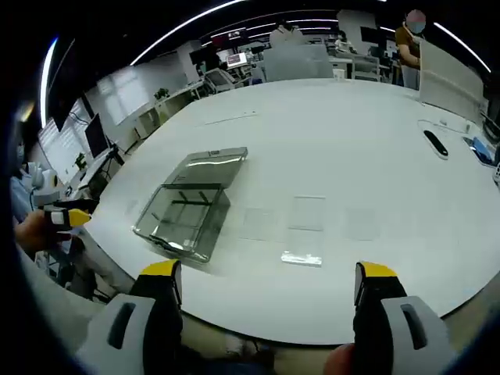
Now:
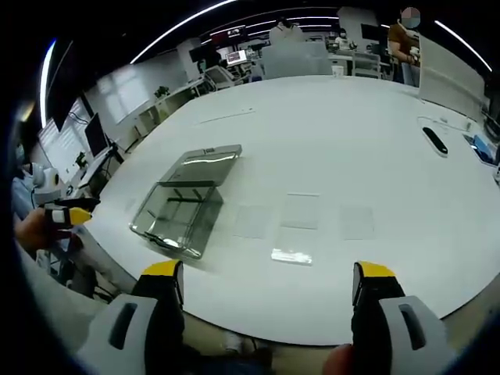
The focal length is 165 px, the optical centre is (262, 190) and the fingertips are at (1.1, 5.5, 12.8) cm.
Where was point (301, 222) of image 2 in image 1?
[307, 225]
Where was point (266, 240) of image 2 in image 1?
[273, 242]
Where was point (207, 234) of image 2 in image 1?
[215, 237]
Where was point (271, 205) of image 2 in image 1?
[278, 207]
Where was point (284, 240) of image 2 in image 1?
[291, 242]
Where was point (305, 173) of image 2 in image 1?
[311, 175]
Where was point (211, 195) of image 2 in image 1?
[219, 198]
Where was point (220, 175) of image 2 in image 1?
[227, 177]
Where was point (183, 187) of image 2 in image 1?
[188, 190]
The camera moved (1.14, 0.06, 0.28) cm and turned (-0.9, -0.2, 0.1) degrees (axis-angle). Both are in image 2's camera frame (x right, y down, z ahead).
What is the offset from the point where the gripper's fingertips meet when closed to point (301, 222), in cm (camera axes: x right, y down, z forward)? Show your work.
Match in image 1: (307, 225)
Lens distortion: small
Without the rotation = (307, 225) rotated by (0.9, 0.2, -0.1) degrees = (308, 222)
Parallax in x = 308 - 301 = 7 px, too small to triangulate
Estimated depth ≈ 21.9 cm
Right of the camera ≈ 5.2 cm
Down from the camera ≈ 4.5 cm
From the fingertips = (right, down, depth) - fingertips = (5.2, 4.5, 21.9) - (1.1, 5.5, 12.8) = (4.1, -1.0, 9.1) cm
If I closed now, would that point be between the fingertips? no
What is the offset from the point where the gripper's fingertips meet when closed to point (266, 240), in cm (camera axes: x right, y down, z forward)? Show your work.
Match in image 1: (273, 242)
Lens distortion: small
Without the rotation = (273, 242) rotated by (0.9, 0.2, -0.1) degrees = (274, 239)
Parallax in x = 274 - 266 = 8 px, too small to triangulate
Estimated depth ≈ 21.4 cm
Right of the camera ≈ 0.5 cm
Down from the camera ≈ 6.7 cm
From the fingertips = (right, down, depth) - fingertips = (0.5, 6.7, 21.4) - (1.1, 5.5, 12.8) = (-0.6, 1.2, 8.6) cm
If I closed now, would that point be between the fingertips? no
